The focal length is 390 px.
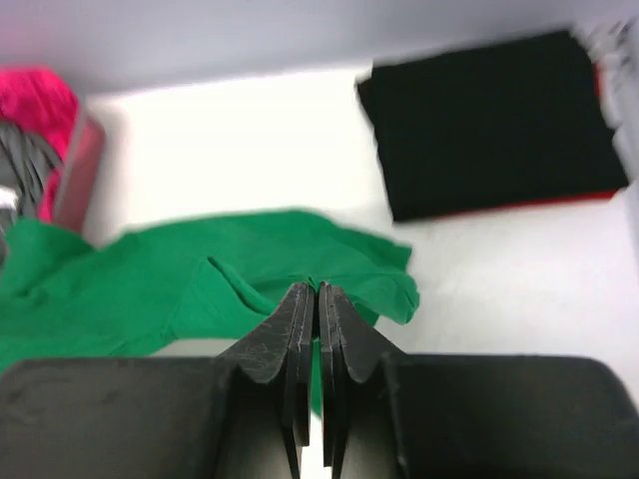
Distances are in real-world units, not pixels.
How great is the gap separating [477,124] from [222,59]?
375mm

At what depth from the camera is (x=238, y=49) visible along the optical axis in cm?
56.3

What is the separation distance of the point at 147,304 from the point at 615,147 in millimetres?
594

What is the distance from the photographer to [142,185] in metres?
0.590

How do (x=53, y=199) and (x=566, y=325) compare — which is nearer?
(x=566, y=325)

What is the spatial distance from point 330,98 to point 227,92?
165mm

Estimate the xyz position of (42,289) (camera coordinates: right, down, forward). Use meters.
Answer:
(-0.340, 0.064, 0.480)

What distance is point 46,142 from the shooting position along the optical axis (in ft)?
1.964

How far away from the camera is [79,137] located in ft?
1.779

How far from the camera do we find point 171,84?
2.057 feet

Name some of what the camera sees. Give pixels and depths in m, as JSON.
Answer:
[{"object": "black t-shirt", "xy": [489, 120], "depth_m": 0.486}]

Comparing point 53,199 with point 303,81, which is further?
point 303,81

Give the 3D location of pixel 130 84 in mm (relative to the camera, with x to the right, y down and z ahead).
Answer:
(-303, -250, 631)

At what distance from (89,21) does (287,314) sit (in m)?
0.581

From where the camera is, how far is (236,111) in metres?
0.594

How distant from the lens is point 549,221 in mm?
476

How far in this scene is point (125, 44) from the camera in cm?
55.0

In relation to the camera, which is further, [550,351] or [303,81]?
[303,81]
